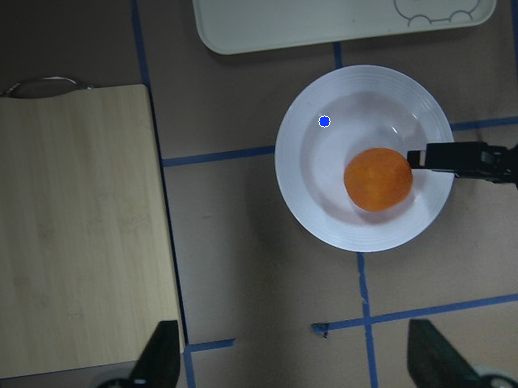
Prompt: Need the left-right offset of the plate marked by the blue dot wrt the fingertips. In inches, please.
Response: 2.5 in right

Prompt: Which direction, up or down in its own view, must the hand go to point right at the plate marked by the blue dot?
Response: Up

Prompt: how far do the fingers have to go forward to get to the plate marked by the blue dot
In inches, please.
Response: ~12.5 in

